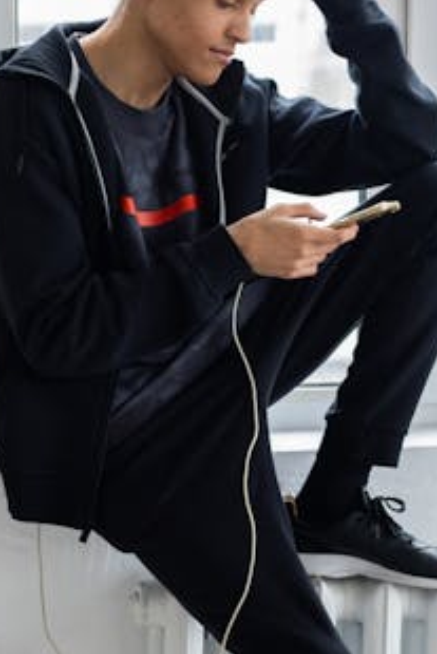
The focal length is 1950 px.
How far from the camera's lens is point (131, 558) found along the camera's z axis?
8.24ft

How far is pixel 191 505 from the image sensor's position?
7.40ft

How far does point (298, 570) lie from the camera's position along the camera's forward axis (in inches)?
89.7

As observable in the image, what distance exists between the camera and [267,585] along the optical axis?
225 centimetres

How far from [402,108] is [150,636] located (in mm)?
738

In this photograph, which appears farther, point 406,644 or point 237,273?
point 406,644

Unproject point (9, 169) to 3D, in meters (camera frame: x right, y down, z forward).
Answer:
(-0.23, -0.17, 2.15)

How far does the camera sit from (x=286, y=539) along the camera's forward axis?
2.28 m

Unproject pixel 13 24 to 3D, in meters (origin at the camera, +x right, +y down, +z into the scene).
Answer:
(-0.26, -0.39, 2.50)

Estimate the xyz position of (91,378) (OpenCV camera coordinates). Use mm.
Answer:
(-144, 59, 2211)

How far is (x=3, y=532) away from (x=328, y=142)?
0.64 meters

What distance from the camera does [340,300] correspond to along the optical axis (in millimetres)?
2376

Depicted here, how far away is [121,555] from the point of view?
98.9 inches

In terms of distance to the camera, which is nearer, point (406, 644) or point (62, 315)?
point (62, 315)

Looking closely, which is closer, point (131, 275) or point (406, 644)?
point (131, 275)

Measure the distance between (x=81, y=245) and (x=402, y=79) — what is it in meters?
0.47

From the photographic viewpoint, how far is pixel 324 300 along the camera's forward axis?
7.80 feet

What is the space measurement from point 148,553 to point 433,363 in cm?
44

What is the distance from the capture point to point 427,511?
261cm

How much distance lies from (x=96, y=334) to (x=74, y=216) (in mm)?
135

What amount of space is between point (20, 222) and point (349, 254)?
0.44 meters
